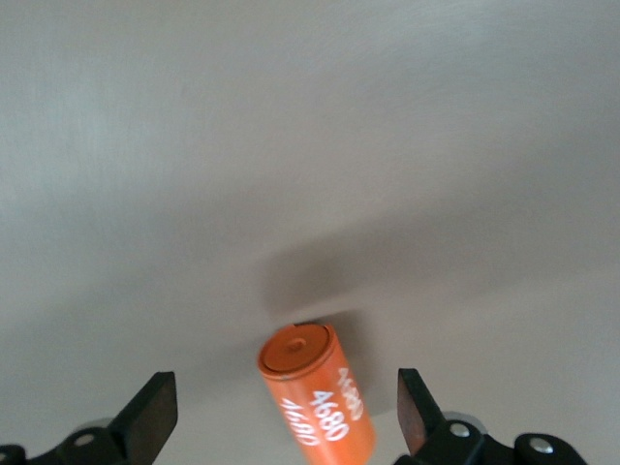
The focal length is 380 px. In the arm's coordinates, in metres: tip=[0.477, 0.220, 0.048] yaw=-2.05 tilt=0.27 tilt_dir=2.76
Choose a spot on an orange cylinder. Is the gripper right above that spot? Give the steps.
Orange cylinder: at (304, 368)
Going straight down, the gripper lands at: (292, 307)
Gap right in the picture ≈ 0.007 m
Gap up in the picture ≈ -0.013 m
Picture right, in the arm's axes = (cos(yaw), sin(yaw)) = (cos(-2.05), sin(-2.05)) = (-0.461, -0.887)
Picture up, in the arm's axes = (-sin(yaw), cos(yaw)) = (0.887, -0.461)
Move = gap right * picture right + gap up * picture up = 0.007 * (-0.461, -0.887) + (-0.013) * (0.887, -0.461) = (-0.015, 0.000) m
Goal = tip + move = (0.477, 0.220) + (-0.015, 0.000) = (0.462, 0.220) m
Distance to move = sqrt((-0.015)^2 + 0.000^2) = 0.015 m
Lined up (within 0.02 m)? 0.015 < 0.02, so yes
